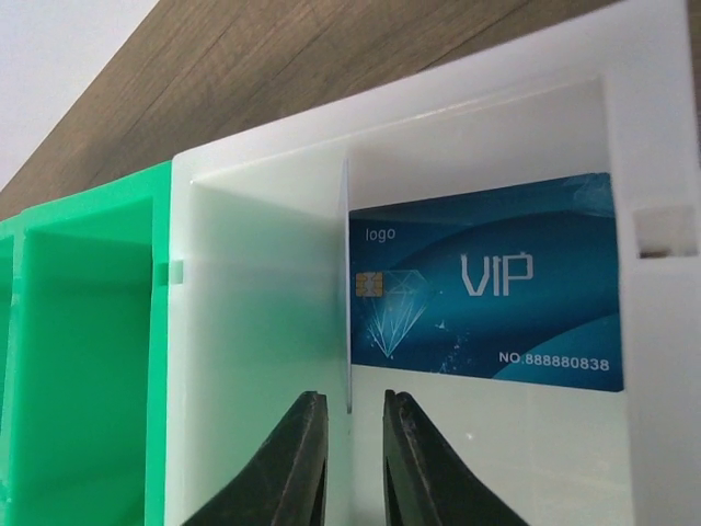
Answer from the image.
The point at <448, 422> or the point at <669, 92>: which one is nearer the camera? Answer in a sentence.
=> It looks like the point at <669, 92> is nearer.
Which one is more in the foreground, the point at <232, 352> or the point at <139, 327>? Answer in a sentence.
=> The closer one is the point at <232, 352>.
Could you check which is nearer to the camera, the point at <83, 56> or the point at <42, 470>? Tell me briefly.
=> the point at <42, 470>
